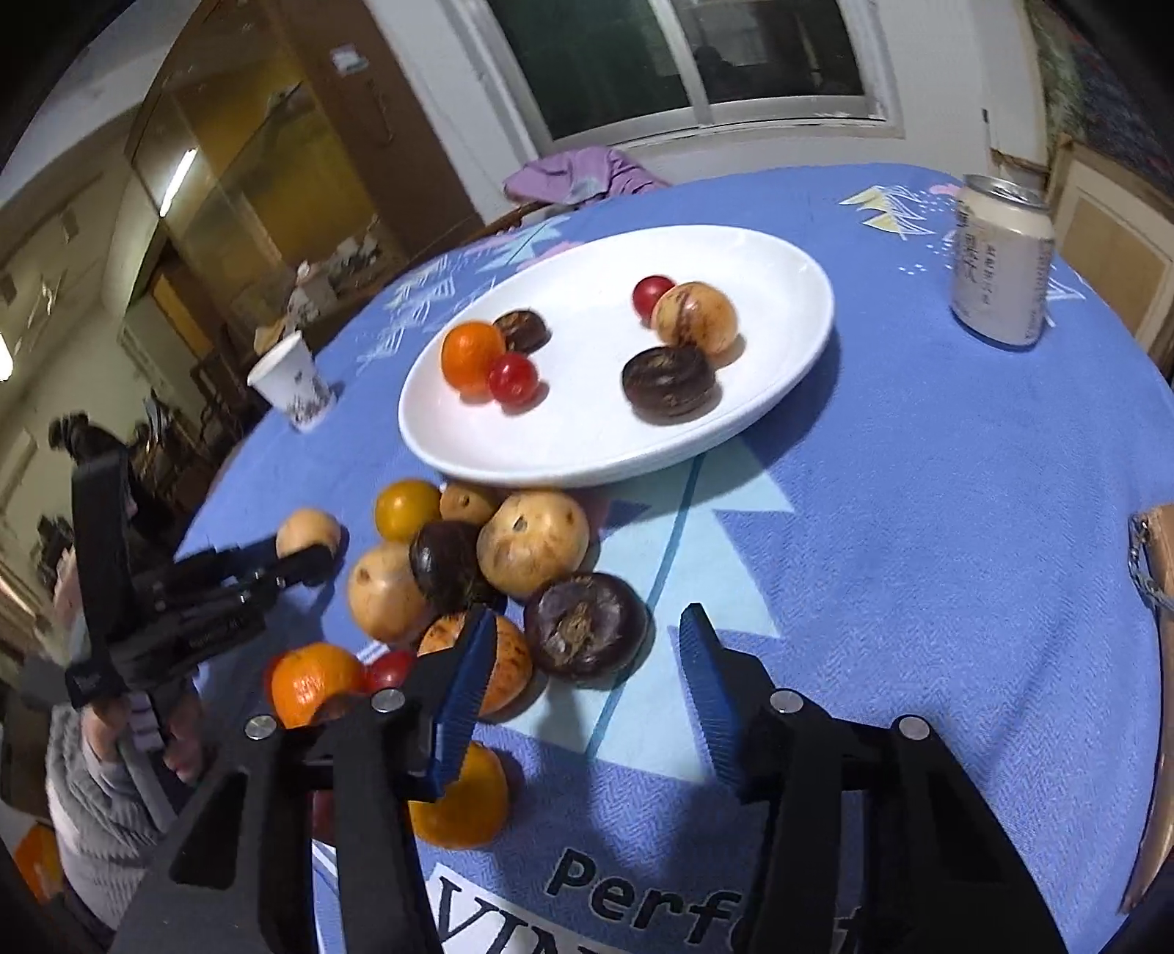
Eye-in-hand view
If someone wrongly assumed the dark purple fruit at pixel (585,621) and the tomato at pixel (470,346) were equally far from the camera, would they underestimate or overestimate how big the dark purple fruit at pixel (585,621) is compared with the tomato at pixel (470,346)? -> Overestimate.
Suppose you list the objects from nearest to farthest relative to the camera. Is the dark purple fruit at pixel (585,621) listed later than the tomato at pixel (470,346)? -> No.
